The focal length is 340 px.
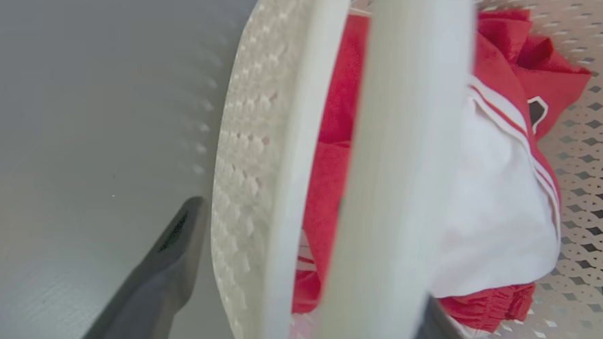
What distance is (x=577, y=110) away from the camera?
24.1cm

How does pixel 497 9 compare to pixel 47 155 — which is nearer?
pixel 47 155

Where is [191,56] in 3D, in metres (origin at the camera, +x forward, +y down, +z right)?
(0.173, -0.059, -0.058)

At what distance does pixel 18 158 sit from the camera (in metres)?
0.142

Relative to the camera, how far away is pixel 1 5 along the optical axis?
5.11 inches

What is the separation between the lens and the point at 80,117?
153 mm

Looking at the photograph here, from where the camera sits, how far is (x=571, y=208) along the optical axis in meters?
0.242

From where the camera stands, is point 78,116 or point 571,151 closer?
point 78,116

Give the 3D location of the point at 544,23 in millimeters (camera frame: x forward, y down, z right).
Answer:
(214, -86, 144)

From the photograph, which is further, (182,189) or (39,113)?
(182,189)

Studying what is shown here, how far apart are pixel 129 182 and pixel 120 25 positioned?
3.09 inches

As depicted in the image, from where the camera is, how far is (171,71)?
170 millimetres

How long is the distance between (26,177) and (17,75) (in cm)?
4.7

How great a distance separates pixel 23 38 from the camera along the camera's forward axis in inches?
5.36

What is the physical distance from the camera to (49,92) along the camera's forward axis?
145 millimetres

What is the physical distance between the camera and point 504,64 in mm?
182

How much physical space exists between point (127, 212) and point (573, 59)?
0.288m

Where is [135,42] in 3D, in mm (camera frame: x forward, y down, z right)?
(160, -64, -82)

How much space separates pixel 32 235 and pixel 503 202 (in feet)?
0.753

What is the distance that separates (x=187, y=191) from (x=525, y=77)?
0.672 feet

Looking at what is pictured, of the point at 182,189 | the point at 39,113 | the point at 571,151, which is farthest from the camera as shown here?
the point at 571,151

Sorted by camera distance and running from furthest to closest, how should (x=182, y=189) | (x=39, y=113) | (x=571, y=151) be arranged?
(x=571, y=151), (x=182, y=189), (x=39, y=113)

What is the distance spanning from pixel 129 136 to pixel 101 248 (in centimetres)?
6.3
